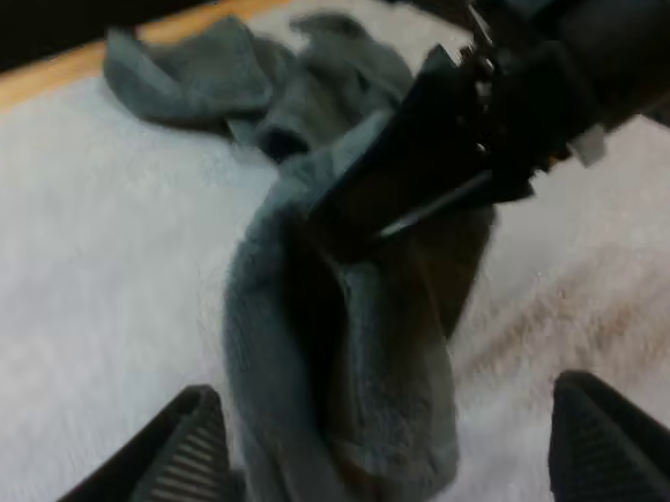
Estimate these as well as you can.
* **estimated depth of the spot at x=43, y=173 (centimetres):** 54
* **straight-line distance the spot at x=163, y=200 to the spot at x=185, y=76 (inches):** 4
